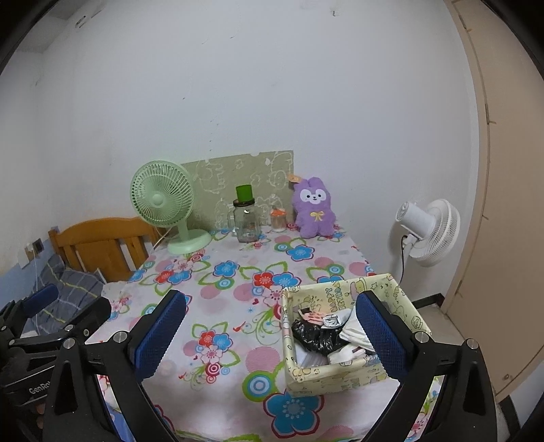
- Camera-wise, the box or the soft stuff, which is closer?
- The box.
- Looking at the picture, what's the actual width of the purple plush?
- 124mm.
